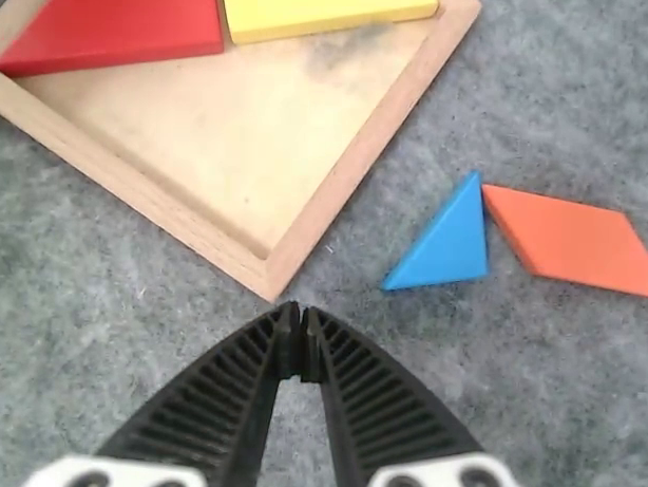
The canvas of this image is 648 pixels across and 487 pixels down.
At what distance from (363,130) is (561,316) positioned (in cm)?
9.2

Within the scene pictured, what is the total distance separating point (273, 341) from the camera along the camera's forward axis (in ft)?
0.37

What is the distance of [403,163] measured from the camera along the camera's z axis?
0.539 ft

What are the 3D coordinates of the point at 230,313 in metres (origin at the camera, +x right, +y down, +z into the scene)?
(-0.031, 0.023, 0.157)

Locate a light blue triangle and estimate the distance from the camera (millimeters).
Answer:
(445, 243), 156 millimeters

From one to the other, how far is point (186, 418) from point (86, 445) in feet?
0.29

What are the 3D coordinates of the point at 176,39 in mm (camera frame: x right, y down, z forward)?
(-46, -64, 149)

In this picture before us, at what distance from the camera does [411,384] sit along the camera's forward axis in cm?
9.6

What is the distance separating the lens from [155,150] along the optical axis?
0.512ft

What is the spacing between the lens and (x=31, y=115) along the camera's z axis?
0.476ft

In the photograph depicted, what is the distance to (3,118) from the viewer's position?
0.15 metres

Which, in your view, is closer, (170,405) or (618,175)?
(170,405)

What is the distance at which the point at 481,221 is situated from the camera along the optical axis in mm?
157

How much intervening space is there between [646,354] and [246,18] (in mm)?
174

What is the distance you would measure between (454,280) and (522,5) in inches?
4.03

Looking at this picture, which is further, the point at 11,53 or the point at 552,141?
the point at 552,141

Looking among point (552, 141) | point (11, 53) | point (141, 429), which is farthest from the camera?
point (552, 141)

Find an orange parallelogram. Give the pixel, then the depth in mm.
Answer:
[573, 243], 158 mm

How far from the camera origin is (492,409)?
0.527ft
